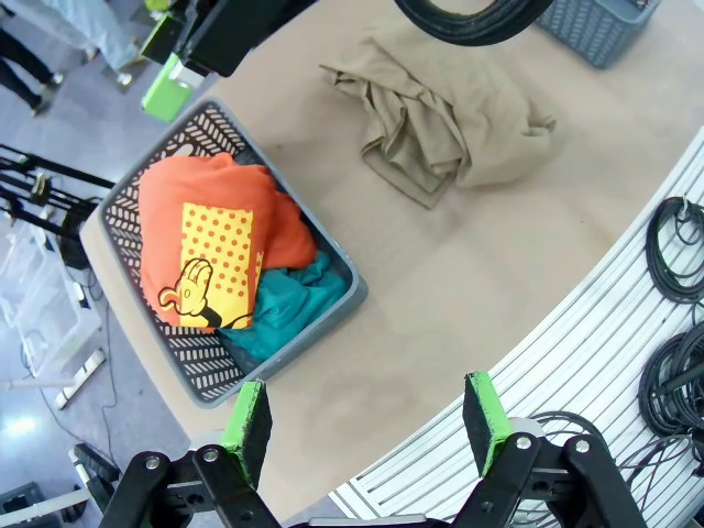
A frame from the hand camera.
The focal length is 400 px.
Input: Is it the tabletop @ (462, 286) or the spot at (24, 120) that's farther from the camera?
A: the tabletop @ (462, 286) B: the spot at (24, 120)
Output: B
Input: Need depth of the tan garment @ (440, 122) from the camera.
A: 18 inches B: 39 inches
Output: A
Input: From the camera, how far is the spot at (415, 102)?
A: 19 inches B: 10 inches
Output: A
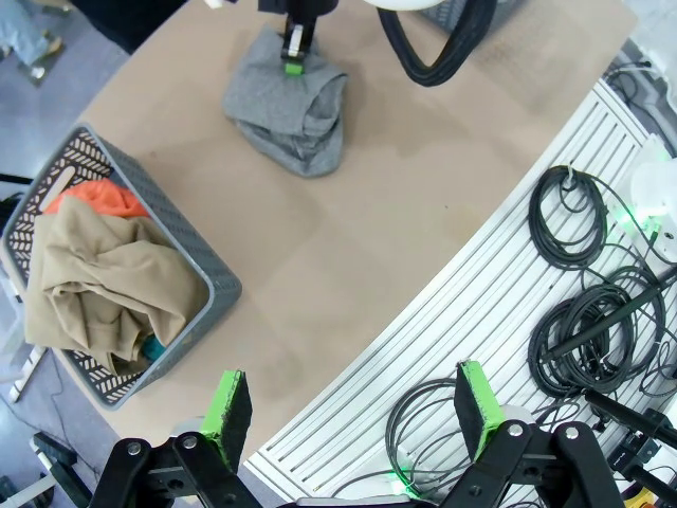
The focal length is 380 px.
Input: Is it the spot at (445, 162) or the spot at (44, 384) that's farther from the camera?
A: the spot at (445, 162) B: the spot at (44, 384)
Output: B
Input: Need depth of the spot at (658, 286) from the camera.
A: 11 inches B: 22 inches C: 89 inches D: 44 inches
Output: B
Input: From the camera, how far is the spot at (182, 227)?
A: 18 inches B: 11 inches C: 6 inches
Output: A
